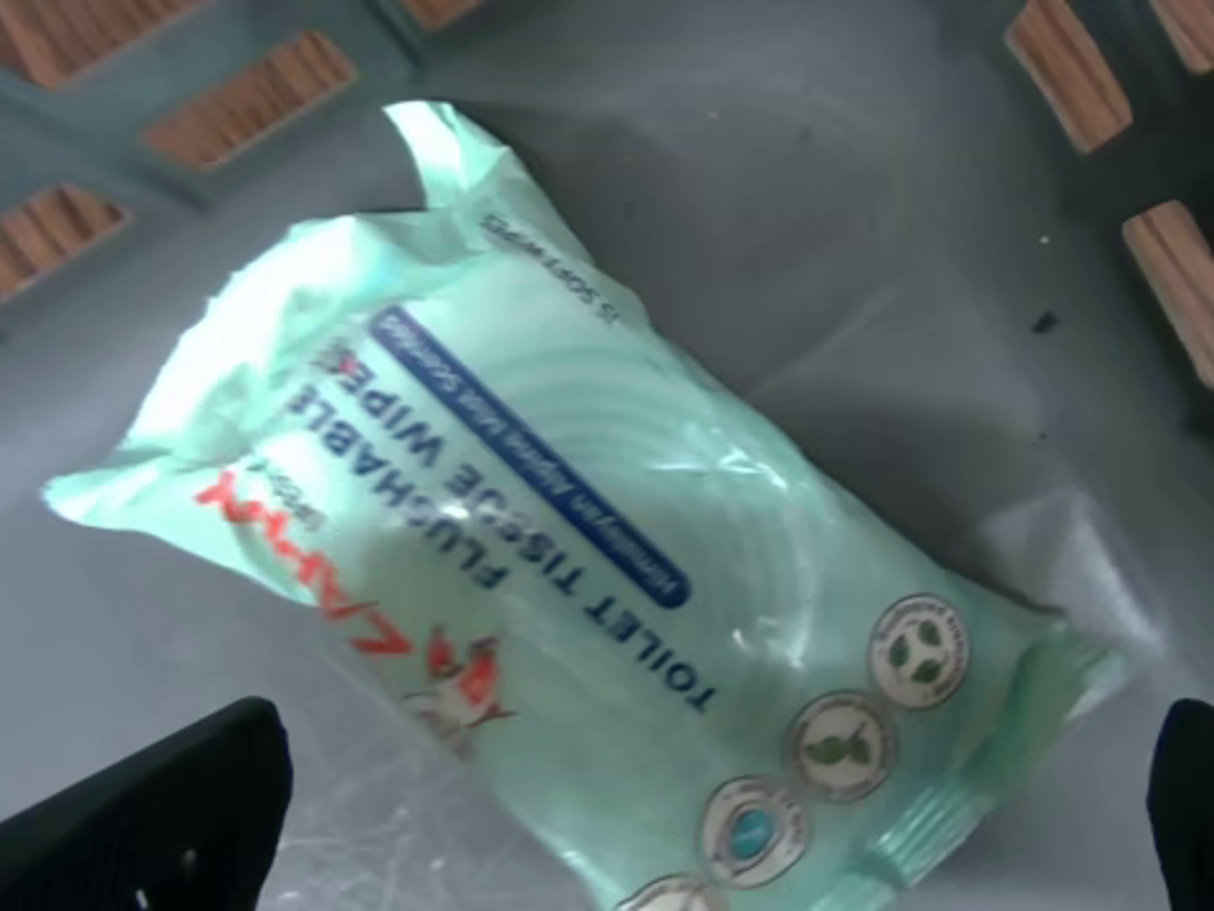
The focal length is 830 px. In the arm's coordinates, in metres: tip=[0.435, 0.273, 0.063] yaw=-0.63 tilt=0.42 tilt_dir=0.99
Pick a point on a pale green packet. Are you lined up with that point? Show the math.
Pale green packet: pixel (749, 707)
Where the gripper would land: (697, 743)
Gap right in the picture ≈ 0.006 m
Gap up in the picture ≈ 0.004 m
Picture right, in the arm's axes = (cos(yaw), sin(yaw)) = (cos(-0.63), sin(-0.63)) = (0.808, -0.589)
Picture up, in the arm's axes = (-sin(yaw), cos(yaw)) = (0.589, 0.808)
Move = gap right × picture right + gap up × picture up = 0.006 × (0.808, -0.589) + 0.004 × (0.589, 0.808) = (0.007, 0.000) m
Goal = tip + move = (0.435, 0.273) + (0.007, 0.000) = (0.442, 0.273) m
Length of the move = √(0.007² + 0.000²) = 0.007 m
Lined up (within 0.02 m)? 0.007 < 0.02, so yes
